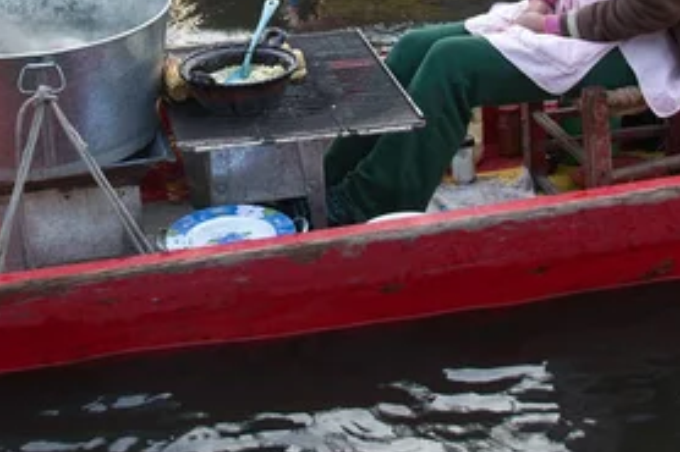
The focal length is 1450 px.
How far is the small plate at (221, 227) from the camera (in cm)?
427.7
